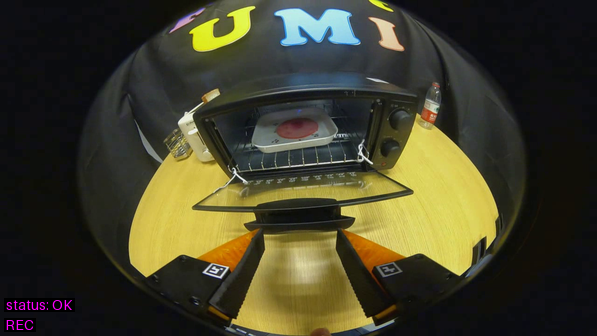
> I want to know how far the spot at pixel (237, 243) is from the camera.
114 millimeters
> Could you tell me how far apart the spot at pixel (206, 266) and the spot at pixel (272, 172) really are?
215 millimeters
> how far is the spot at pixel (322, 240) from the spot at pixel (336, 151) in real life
174 millimeters
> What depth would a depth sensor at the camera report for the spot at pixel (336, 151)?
269 millimeters
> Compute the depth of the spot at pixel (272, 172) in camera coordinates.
267 millimeters
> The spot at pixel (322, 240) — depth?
204 millimeters
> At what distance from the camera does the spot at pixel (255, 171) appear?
263 millimeters
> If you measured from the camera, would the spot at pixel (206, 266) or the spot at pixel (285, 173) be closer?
the spot at pixel (206, 266)
